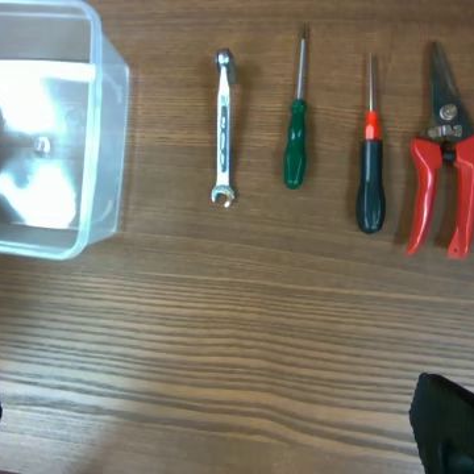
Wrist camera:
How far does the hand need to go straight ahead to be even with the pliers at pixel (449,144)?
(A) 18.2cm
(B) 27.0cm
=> B
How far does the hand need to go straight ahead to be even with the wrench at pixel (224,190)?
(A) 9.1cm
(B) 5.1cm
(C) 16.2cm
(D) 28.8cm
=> D
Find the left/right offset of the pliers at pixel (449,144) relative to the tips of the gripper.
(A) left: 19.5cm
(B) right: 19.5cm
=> B
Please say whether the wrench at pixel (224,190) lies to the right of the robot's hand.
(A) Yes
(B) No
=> A
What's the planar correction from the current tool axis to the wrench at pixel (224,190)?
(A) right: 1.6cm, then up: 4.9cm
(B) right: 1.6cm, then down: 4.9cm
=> B
